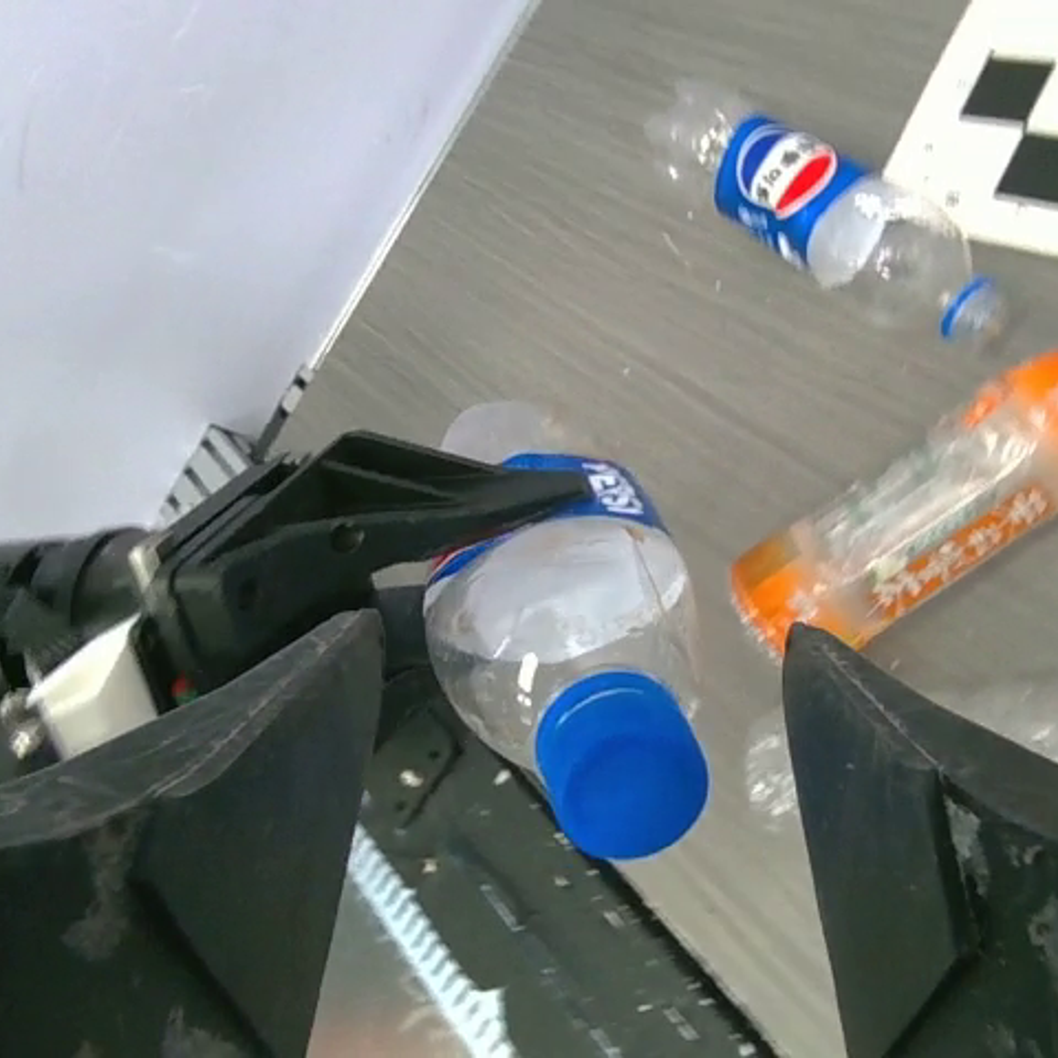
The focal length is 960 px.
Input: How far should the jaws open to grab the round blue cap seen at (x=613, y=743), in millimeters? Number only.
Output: 29
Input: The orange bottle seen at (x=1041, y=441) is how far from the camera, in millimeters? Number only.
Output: 370
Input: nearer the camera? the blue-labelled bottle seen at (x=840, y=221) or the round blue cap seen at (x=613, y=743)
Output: round blue cap
